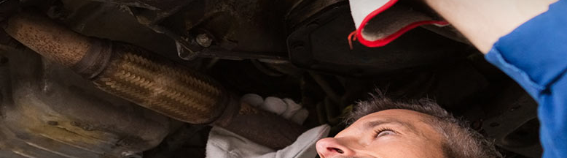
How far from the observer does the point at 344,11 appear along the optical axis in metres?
1.61

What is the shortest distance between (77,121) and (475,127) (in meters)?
0.68

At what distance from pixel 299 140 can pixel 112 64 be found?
1.24ft

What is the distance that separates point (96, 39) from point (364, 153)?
0.46 metres

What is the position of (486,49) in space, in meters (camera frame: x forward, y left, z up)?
(1.02, -0.19, 0.03)

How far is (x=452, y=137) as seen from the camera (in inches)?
65.3

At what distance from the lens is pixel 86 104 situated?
6.22ft

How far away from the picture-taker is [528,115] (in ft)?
6.07

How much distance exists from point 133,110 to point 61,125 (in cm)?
13

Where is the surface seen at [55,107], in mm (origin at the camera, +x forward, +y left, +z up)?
(1874, 388, -49)

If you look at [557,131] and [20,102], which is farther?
[20,102]

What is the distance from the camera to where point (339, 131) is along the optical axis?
6.61 feet

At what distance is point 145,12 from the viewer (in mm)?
1645

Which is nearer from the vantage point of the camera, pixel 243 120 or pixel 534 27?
pixel 534 27

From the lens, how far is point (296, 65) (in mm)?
1779

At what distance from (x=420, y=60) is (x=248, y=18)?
0.29 metres

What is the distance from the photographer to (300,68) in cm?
182

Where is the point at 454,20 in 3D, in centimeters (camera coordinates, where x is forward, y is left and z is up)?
(105, -16, 5)

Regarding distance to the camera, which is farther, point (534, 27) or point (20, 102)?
point (20, 102)

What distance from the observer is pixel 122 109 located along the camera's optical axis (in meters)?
1.94

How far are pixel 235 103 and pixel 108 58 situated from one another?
286mm
